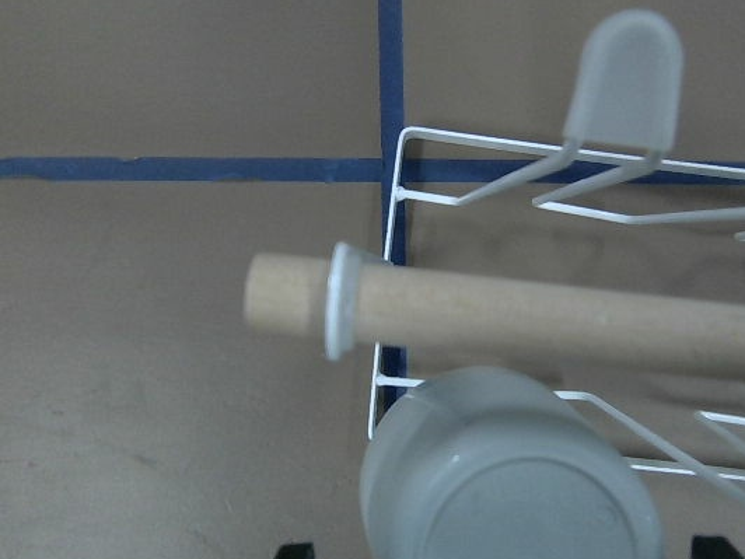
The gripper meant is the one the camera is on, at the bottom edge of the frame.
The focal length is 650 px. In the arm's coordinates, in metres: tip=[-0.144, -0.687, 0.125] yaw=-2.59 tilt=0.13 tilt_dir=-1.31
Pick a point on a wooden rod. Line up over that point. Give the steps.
Wooden rod: at (409, 307)
Spot straight below the gripper: (498, 556)
Offset right in the picture ≈ -0.019 m
Offset up in the picture ≈ 0.060 m
Picture right, in the arm's axes = (cos(yaw), sin(yaw)) = (cos(-2.59), sin(-2.59)) = (-0.852, -0.524)
Picture up, in the arm's axes = (-sin(yaw), cos(yaw)) = (0.524, -0.852)
Move = offset right × picture right + offset up × picture up = -0.019 × (-0.852, -0.524) + 0.060 × (0.524, -0.852) = (0.048, -0.041) m
Goal = tip + move = (-0.144, -0.687) + (0.048, -0.041) = (-0.096, -0.728) m
Length of the move = √(0.048² + (-0.041)²) = 0.063 m
Lined up before the move (within 0.02 m)? 0.063 ≥ 0.02, so no
